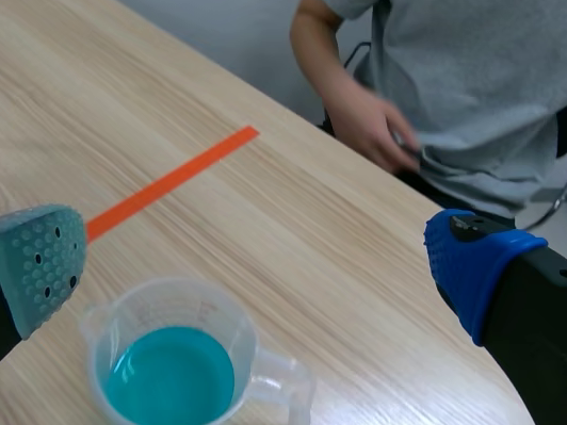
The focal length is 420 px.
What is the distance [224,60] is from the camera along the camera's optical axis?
0.981m

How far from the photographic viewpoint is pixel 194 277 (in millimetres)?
362

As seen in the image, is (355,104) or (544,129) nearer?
(355,104)

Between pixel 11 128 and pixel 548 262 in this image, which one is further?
pixel 11 128

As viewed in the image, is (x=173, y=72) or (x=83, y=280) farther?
(x=173, y=72)

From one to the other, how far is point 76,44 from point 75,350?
1.389ft

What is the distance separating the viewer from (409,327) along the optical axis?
363 millimetres

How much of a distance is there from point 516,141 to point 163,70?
545mm

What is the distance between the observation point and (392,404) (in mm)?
318

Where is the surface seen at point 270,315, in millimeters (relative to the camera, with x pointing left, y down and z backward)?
(11, 87, -350)

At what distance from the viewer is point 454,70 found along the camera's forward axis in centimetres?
62.8

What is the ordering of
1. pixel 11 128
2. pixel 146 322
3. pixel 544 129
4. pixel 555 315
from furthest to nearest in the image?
pixel 544 129 → pixel 11 128 → pixel 146 322 → pixel 555 315

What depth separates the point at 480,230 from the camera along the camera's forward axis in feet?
0.295

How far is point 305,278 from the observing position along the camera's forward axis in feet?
1.241

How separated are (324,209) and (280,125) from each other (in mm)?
136

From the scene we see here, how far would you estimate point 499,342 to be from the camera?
0.285ft

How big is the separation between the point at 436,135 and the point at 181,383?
55.0 centimetres

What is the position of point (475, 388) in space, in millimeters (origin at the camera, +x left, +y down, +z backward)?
(-158, 145, -336)

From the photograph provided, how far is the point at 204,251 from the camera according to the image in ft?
1.245

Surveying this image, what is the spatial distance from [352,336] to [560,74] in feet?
1.638

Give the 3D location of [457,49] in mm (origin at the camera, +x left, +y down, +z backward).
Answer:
(-259, -243, -612)

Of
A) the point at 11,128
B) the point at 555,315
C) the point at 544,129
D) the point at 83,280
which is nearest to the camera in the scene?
the point at 555,315

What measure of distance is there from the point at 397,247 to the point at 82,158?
0.332m
